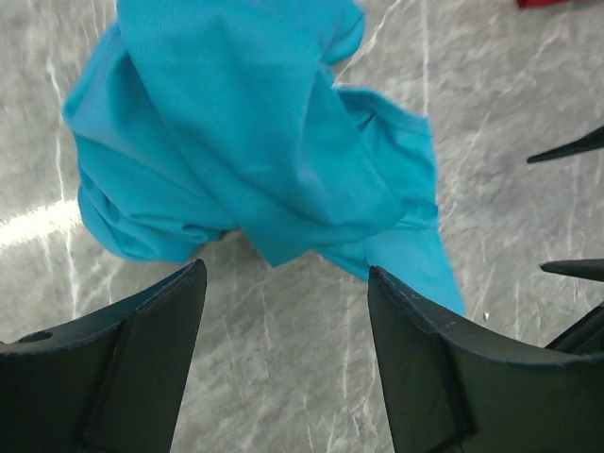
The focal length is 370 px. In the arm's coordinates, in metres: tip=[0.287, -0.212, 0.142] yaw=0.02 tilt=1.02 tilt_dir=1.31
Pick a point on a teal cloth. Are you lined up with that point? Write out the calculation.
Teal cloth: at (206, 113)
Spot straight below the gripper: (219, 265)
Gap right in the picture ≈ -0.030 m
Gap up in the picture ≈ 0.070 m
Picture right, in the arm's axes = (cos(yaw), sin(yaw)) = (cos(0.02), sin(0.02)) = (1.000, 0.020)
Picture up, in the arm's axes = (-sin(yaw), cos(yaw)) = (-0.020, 1.000)
Move = gap right × picture right + gap up × picture up = -0.030 × (1.000, 0.020) + 0.070 × (-0.020, 1.000) = (-0.031, 0.069) m
New position = tip + move = (0.287, -0.212) + (-0.031, 0.069) = (0.256, -0.143) m
Length of the move = √((-0.031)² + 0.069²) = 0.076 m
Lined up (within 0.02 m)? 0.076 ≥ 0.02, so no
